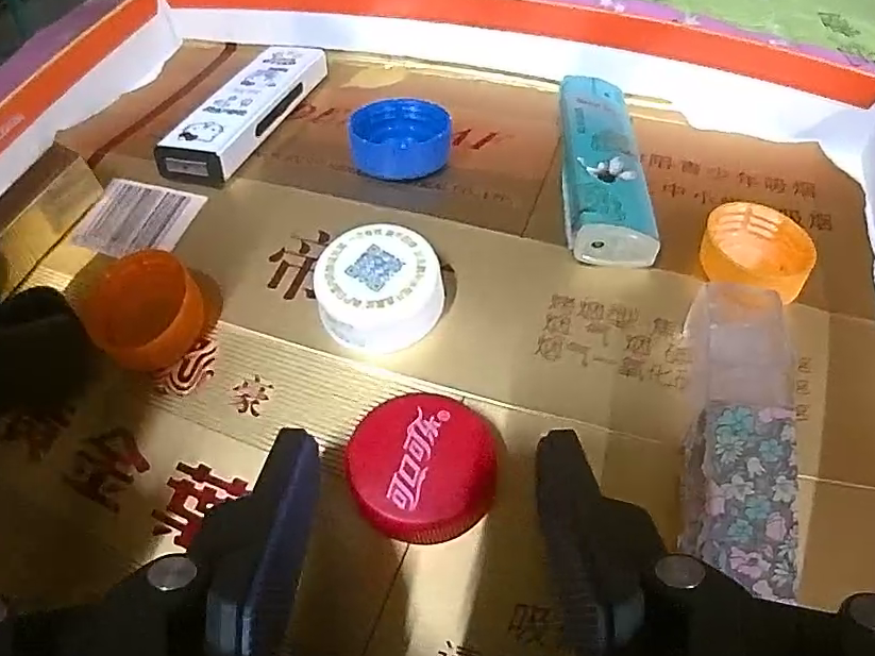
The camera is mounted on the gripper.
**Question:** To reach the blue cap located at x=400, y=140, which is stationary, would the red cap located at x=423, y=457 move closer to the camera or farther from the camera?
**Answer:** Farther.

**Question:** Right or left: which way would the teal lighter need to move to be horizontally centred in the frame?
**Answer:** Left.

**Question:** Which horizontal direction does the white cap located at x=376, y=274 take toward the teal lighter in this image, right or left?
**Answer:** Right.

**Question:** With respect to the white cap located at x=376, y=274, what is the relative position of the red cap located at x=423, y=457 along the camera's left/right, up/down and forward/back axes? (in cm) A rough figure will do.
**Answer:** Right: 1 centimetre, down: 3 centimetres, back: 3 centimetres.

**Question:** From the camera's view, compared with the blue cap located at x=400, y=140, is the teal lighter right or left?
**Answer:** Right.

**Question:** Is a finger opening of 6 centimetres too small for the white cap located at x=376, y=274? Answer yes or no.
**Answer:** No.

